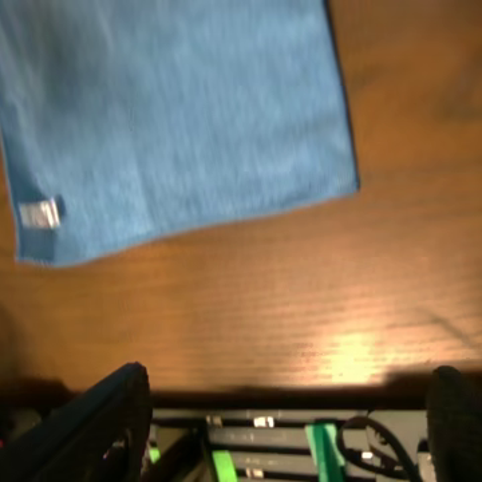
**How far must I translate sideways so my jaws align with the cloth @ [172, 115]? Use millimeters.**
84 mm to the left.

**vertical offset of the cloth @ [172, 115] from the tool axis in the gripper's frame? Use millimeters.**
22 mm up.

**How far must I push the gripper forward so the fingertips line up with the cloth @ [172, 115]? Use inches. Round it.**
Roughly 10 in.

